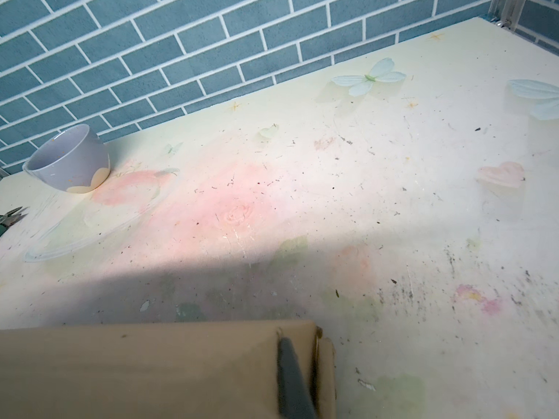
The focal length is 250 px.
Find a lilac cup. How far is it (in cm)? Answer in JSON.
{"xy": [71, 162], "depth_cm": 40.3}
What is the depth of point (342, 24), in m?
0.469
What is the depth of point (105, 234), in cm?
37.3
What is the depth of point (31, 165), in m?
0.427
